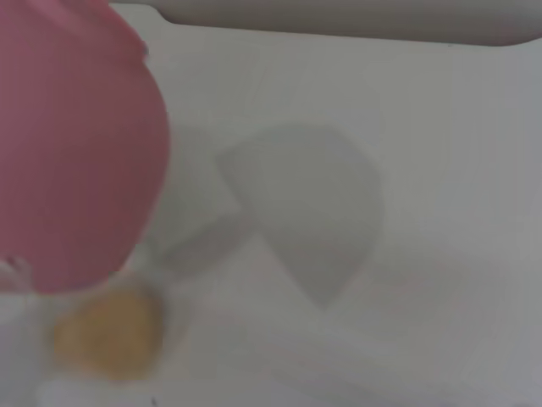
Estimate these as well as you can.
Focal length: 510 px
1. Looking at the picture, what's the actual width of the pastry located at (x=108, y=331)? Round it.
Around 6 centimeters across.
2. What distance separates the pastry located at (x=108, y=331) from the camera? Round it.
Somewhere near 34 centimeters.
